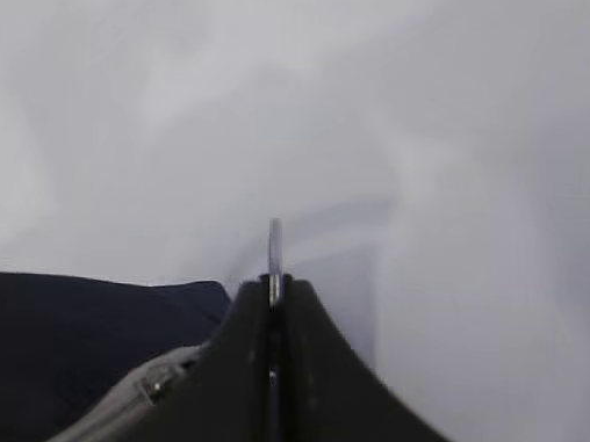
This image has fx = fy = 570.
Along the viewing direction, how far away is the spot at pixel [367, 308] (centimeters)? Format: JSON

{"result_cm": 32.7}

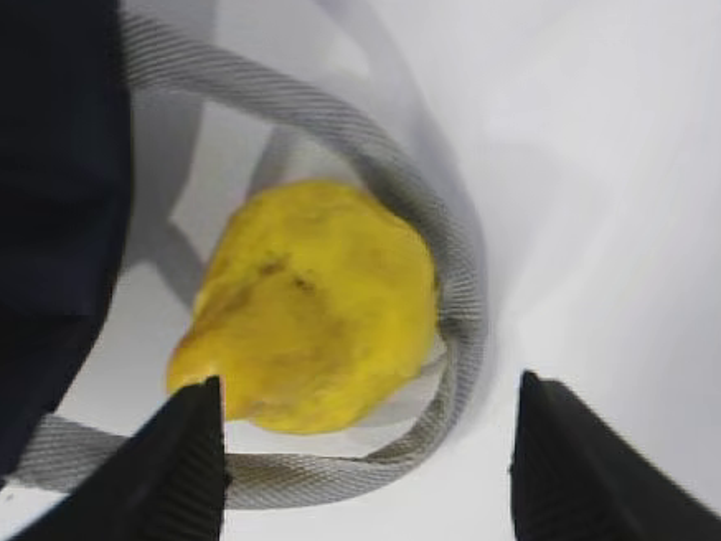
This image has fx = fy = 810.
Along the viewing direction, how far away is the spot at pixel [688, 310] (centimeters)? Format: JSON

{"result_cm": 25.8}

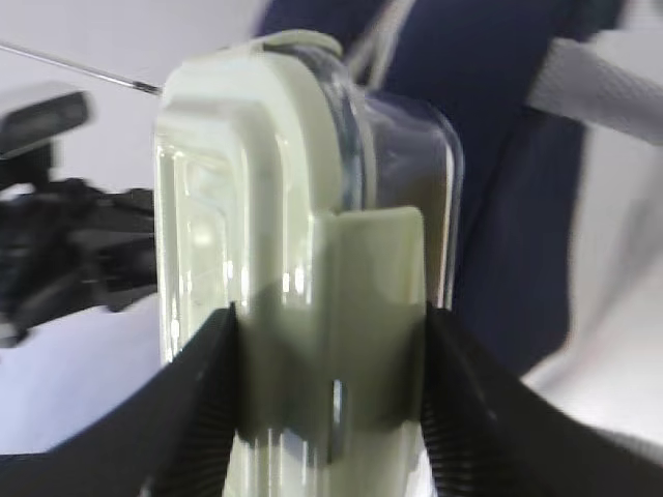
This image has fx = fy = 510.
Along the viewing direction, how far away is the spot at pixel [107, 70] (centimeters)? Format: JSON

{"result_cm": 76.8}

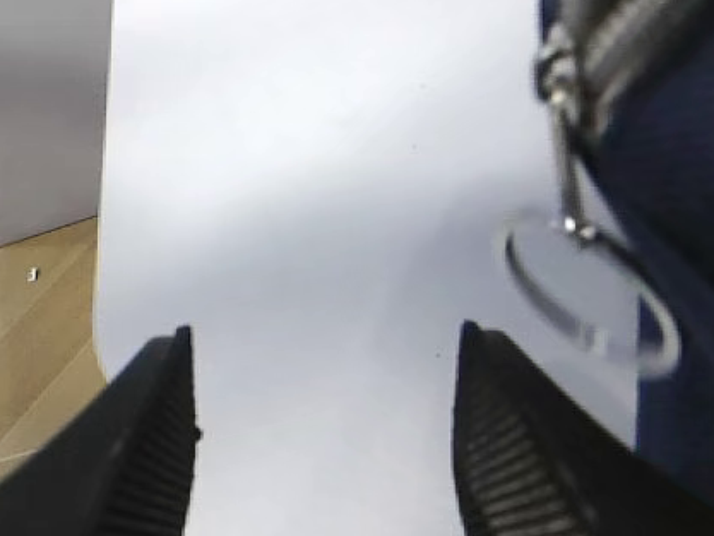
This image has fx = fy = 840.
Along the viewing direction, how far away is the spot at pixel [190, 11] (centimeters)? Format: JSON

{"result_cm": 32.0}

